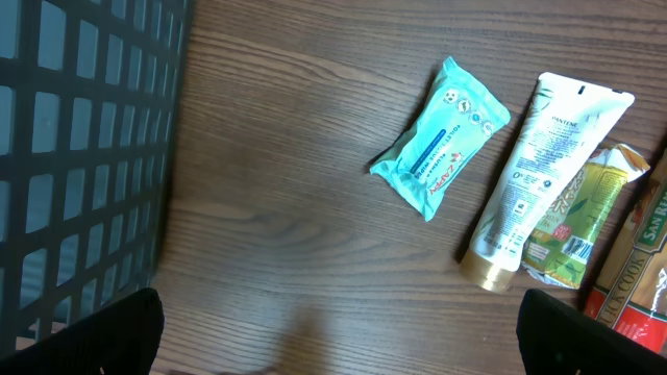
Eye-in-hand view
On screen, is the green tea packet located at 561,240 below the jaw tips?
no
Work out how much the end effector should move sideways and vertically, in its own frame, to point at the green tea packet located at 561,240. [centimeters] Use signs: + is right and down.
20.7, 10.5
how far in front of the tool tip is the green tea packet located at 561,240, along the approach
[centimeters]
18.4
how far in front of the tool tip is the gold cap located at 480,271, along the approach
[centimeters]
17.9
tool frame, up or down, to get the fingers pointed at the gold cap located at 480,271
down
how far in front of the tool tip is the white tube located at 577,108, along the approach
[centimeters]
23.6
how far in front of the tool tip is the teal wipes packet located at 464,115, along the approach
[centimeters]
23.2
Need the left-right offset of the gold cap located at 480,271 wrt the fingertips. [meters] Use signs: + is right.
0.137
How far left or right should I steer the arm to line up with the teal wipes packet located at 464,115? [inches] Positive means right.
4.6
